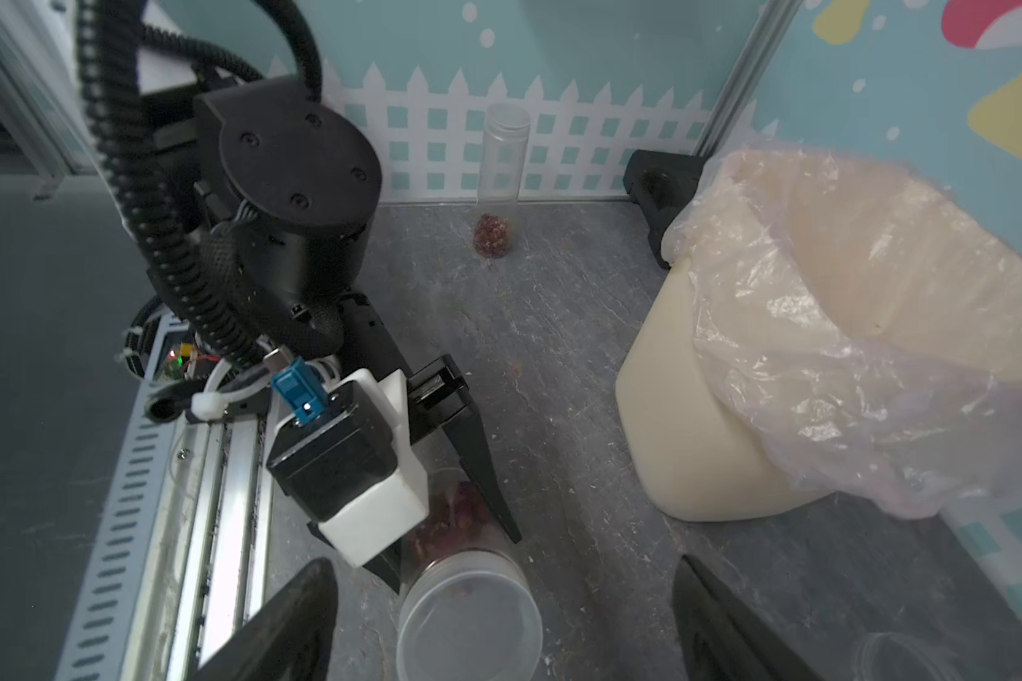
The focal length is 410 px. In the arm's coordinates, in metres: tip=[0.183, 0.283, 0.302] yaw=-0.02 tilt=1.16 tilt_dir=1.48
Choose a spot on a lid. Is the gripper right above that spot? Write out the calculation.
Lid: pixel (469, 621)
Where the gripper would land: (477, 637)
Offset right in the image ≈ -0.004 m
Offset up in the image ≈ 0.005 m
Image right, in the arm's axes = (cos(yaw), sin(yaw)) = (cos(-0.02), sin(-0.02)) = (1.000, -0.020)
Image up, in the arm's axes = (-sin(yaw), cos(yaw)) = (0.020, 1.000)
Move = offset right * image right + offset up * image up = -0.004 * (1.000, -0.020) + 0.005 * (0.020, 1.000) = (-0.004, 0.005) m
Target = tip + move = (0.183, 0.283) + (-0.004, 0.005) = (0.179, 0.288) m
Length of the move = sqrt((-0.004)^2 + 0.005^2) = 0.006 m
Lined up (within 0.02 m)? 0.006 < 0.02, so yes
